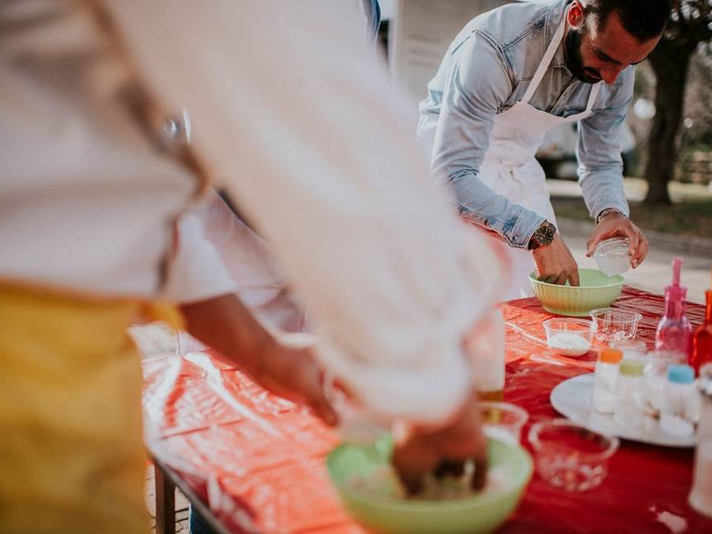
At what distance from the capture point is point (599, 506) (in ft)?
3.34

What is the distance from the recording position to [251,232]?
2150mm

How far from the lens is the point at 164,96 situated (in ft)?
2.06

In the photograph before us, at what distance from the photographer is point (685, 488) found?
1.07m

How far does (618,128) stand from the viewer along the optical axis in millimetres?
2654

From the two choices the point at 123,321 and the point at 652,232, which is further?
the point at 652,232

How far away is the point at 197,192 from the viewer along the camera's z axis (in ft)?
2.61

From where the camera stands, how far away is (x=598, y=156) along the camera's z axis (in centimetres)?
268

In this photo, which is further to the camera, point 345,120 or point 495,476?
point 495,476

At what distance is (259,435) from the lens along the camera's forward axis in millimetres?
1278

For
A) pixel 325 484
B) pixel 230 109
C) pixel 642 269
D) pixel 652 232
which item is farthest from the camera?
pixel 652 232

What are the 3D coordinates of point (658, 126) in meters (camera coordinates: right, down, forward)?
(5.08, -2.36, 11.28)

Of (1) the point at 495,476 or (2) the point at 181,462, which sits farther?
(2) the point at 181,462

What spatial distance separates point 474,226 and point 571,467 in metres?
1.39

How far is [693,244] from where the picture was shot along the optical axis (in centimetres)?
850

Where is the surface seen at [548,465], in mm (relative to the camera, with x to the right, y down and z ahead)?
(310, 320, 1085)

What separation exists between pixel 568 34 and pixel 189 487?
6.15 feet

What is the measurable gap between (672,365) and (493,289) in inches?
26.9

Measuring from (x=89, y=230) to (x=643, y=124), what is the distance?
2829 cm

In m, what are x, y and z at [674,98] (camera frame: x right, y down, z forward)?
(5.16, -2.73, 10.88)

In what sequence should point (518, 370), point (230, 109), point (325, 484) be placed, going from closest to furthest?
point (230, 109), point (325, 484), point (518, 370)

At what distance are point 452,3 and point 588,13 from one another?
8.80 m

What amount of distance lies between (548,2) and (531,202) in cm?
74
